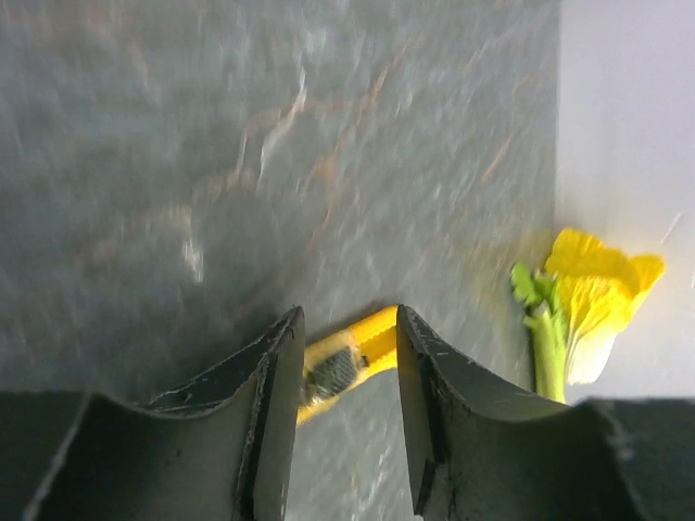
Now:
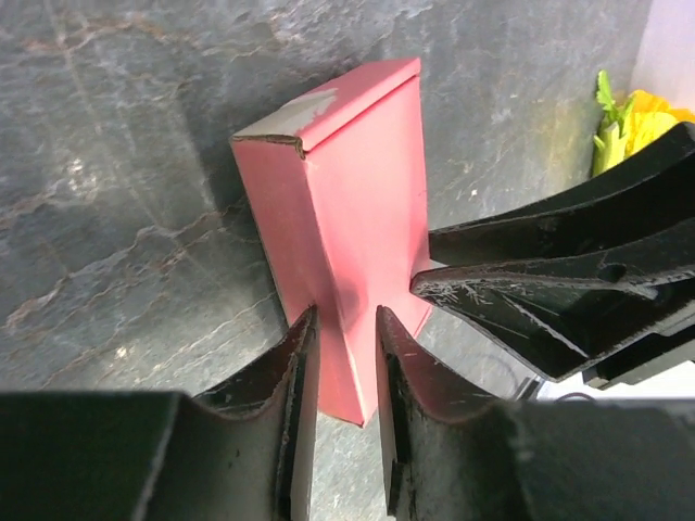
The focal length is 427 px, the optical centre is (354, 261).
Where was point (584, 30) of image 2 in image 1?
[477, 270]
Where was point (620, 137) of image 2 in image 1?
[552, 315]
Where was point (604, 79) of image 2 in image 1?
[519, 272]
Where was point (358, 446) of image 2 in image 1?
out of view
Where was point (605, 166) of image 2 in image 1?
[544, 344]
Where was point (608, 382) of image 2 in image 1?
out of view
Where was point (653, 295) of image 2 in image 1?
out of view
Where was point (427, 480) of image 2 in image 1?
on the gripper
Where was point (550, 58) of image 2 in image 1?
hidden
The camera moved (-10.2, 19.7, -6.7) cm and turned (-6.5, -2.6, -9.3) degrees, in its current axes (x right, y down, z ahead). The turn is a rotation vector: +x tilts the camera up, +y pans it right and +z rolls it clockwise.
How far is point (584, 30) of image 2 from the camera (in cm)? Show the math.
Same point in image 1: (477, 270)
Lens distortion: small
Without the rotation = (477, 270) rotated by (6.5, 2.6, 9.3) degrees = (499, 243)
Parallax in y = 243 - 30 = 213 px
Pixels from centre = 243 - 261 = -18 px
Depth = (focal length × move down - pixels from centre × move ahead) / parallax = (427 × 19.7 - (-18) × (-6.7)) / 213 = (8411.9 - 120.6) / 213 = 8291.3 / 213 = 38.9 cm
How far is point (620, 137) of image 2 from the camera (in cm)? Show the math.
Same point in image 1: (552, 315)
Lens distortion: small
Without the rotation = (552, 315) rotated by (6.5, 2.6, 9.3) degrees = (566, 300)
Parallax in y = 300 - 137 = 163 px
Pixels from centre = 300 - 261 = 39 px
Depth = (focal length × move down - pixels from centre × move ahead) / parallax = (427 × 19.7 - 39 × (-6.7)) / 163 = (8411.9 - (-261.3)) / 163 = 8673.2 / 163 = 53.2 cm
